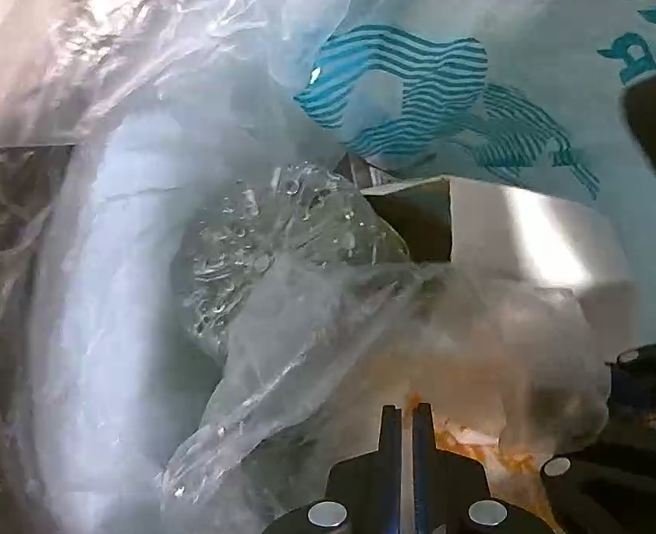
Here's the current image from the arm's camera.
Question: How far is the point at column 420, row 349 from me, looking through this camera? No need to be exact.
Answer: The point at column 420, row 349 sits about 12 cm away.

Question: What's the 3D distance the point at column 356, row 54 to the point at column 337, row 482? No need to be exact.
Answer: About 10 cm, straight-line.

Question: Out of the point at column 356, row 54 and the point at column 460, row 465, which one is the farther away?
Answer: The point at column 356, row 54, by depth.

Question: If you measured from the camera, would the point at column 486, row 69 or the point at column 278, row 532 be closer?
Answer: The point at column 278, row 532 is nearer the lens.

